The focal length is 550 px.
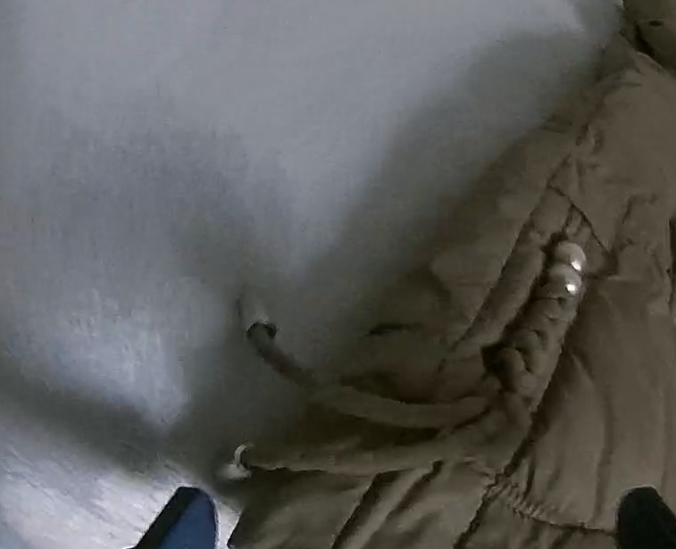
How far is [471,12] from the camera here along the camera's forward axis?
274 millimetres

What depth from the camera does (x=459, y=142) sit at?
0.218m

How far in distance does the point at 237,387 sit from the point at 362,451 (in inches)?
1.73

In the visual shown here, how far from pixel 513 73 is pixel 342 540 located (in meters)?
0.238

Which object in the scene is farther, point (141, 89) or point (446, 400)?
point (141, 89)

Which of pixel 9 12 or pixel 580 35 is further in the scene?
pixel 580 35

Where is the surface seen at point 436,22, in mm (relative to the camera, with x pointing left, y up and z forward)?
(-45, 128, 254)

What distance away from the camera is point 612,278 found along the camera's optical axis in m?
0.158

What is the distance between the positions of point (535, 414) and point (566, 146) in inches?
3.68

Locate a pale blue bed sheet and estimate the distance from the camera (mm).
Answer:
(64, 148), 153 mm

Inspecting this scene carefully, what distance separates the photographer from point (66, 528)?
114 millimetres

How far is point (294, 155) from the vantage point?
0.602ft

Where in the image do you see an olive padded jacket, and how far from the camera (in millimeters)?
(609, 389), 139 millimeters

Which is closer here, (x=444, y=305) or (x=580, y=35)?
(x=444, y=305)

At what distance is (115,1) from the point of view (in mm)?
182

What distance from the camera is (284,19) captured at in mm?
212

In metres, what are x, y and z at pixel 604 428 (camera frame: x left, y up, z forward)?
(-0.073, -0.042, 0.134)

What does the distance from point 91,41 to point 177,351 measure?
118 mm

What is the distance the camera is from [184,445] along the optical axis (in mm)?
133
